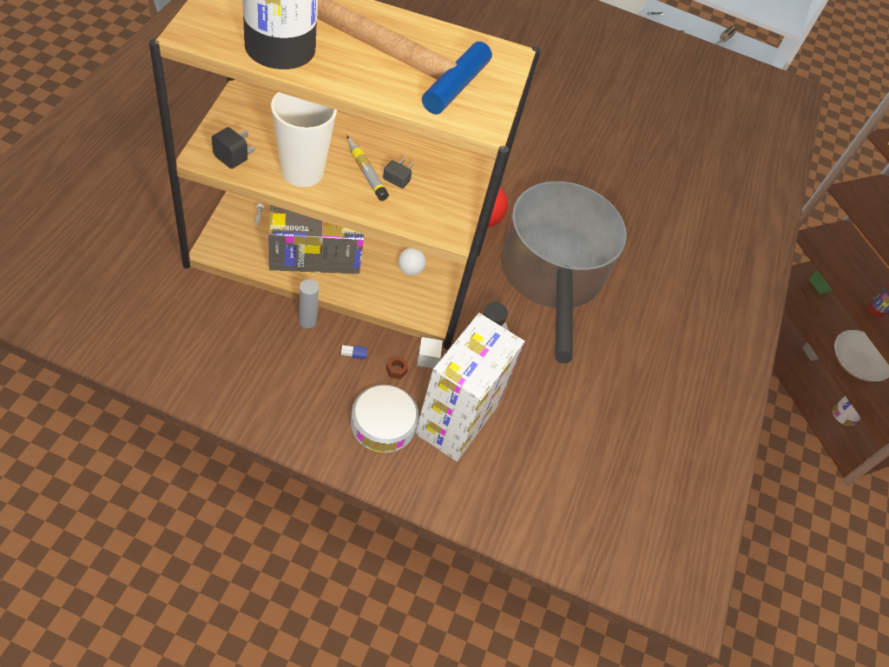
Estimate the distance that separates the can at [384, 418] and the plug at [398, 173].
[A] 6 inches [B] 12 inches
B
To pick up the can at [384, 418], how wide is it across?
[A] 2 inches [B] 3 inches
B
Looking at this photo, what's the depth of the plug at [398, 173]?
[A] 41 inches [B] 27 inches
A
